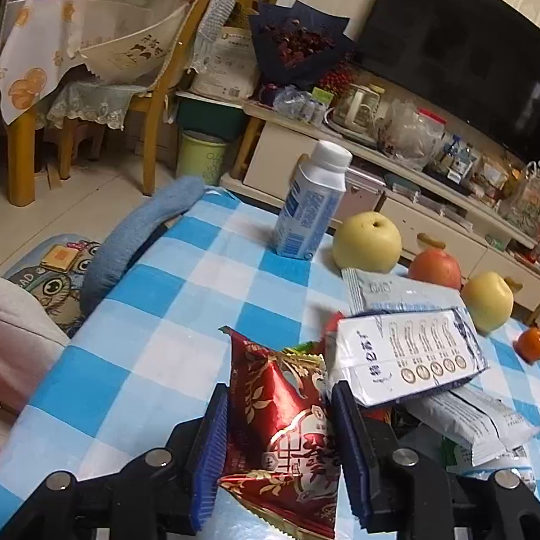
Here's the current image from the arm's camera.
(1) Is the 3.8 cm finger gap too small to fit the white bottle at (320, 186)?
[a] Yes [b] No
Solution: a
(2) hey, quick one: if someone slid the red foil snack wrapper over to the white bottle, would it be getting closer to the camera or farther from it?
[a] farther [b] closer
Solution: a
